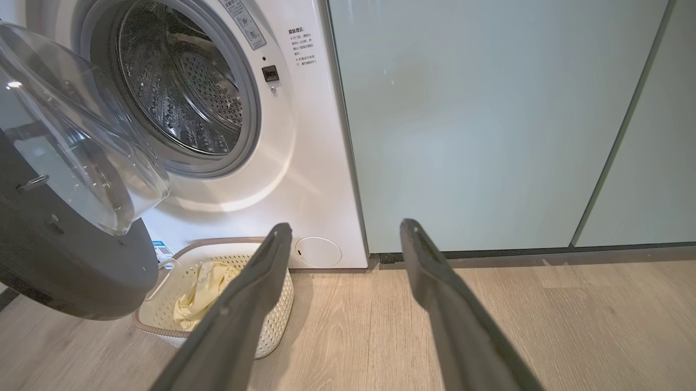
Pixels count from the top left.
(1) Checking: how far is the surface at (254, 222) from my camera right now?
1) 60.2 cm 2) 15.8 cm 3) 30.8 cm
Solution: 1
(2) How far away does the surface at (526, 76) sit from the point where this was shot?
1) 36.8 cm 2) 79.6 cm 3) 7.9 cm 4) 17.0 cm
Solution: 1
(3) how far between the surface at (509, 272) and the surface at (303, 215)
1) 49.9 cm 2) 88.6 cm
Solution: 1
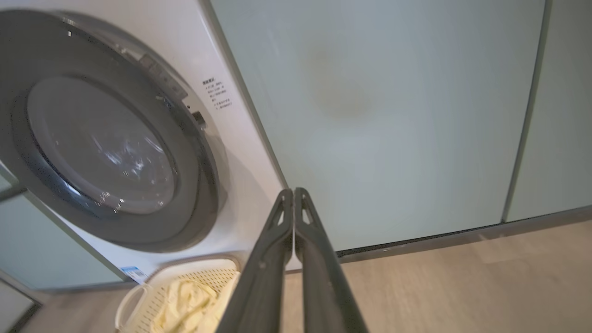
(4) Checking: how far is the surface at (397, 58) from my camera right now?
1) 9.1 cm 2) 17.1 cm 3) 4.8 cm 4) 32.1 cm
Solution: 4
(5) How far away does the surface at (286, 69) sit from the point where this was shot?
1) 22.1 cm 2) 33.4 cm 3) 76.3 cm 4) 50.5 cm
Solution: 2
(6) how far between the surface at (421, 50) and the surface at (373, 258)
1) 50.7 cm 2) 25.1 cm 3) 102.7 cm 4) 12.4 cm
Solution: 1
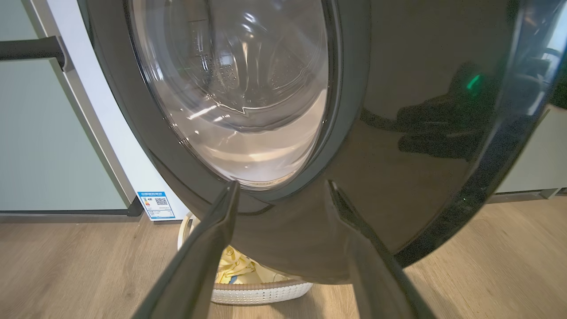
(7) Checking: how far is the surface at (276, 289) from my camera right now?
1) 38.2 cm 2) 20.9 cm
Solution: 1
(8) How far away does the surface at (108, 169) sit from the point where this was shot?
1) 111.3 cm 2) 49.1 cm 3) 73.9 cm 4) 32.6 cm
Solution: 2
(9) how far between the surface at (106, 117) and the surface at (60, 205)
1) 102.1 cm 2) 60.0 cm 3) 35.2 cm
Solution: 3
